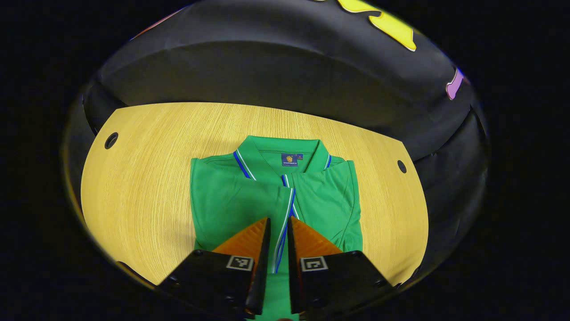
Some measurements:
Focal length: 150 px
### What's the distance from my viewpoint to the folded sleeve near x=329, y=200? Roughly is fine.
About 20 centimetres.

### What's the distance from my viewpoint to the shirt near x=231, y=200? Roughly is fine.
About 17 centimetres.

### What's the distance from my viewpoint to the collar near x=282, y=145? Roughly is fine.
About 23 centimetres.

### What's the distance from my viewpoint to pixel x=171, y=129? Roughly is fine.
About 20 centimetres.

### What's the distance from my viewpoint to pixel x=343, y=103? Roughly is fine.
About 28 centimetres.

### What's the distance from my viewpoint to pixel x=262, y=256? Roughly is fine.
About 8 centimetres.

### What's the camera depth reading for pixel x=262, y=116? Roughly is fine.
About 27 centimetres.

